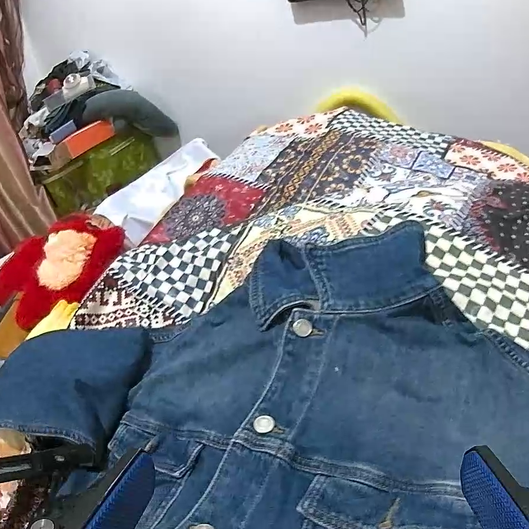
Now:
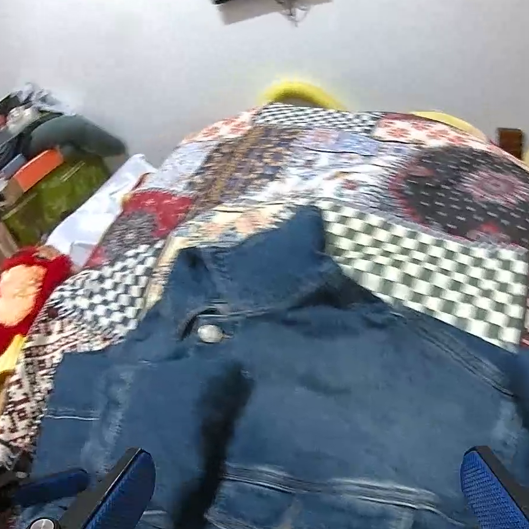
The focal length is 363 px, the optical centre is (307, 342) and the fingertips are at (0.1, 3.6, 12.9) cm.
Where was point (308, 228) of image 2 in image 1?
[413, 242]
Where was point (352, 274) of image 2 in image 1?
[448, 293]
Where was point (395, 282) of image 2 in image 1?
[479, 305]
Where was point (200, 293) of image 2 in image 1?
[293, 287]
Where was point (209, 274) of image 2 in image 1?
[300, 269]
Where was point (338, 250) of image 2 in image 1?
[427, 266]
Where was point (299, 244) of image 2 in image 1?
[403, 256]
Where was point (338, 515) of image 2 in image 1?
[435, 513]
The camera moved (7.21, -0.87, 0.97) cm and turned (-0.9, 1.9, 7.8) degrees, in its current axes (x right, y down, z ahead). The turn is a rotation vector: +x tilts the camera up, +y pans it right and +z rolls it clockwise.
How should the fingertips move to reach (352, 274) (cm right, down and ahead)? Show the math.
Match in image 1: (448, 293)
Lens distortion: too large to triangulate
Estimated depth ≈ 32.8 cm
Right of the camera = (x − centre x) × depth ÷ focal length = (352 − 307) × 32.8 ÷ 363 = 4.1 cm
Down from the camera = (y − centre y) × depth ÷ focal length = (274 − 342) × 32.8 ÷ 363 = -6.1 cm
From the fingertips = (right, down, depth) − fingertips = (4.1, -6.1, 32.8) − (0.1, 3.6, 12.9) = (4.0, -9.7, 19.9) cm
If I closed now, would that point be between the fingertips? no
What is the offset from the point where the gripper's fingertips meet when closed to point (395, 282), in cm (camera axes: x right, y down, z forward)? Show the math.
Match in image 1: (479, 305)
Lens distortion: too large to triangulate
Estimated depth ≈ 32.2 cm
Right of the camera ≈ 8.1 cm
Down from the camera ≈ -5.4 cm
From the fingertips = (right, down, depth) − fingertips = (8.1, -5.4, 32.2) − (0.1, 3.6, 12.9) = (8.0, -9.0, 19.3) cm
If I closed now, would that point be between the fingertips? no
